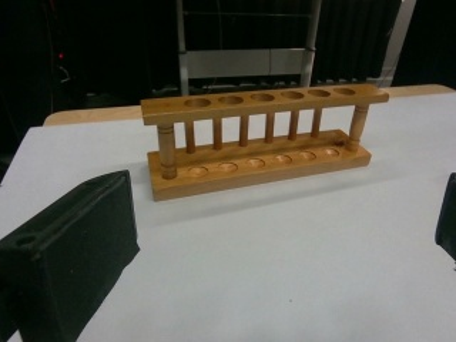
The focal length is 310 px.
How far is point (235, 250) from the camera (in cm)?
24.0
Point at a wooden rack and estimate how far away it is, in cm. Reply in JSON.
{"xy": [194, 170], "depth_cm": 30.3}
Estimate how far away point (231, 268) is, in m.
0.225
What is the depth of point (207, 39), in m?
1.913
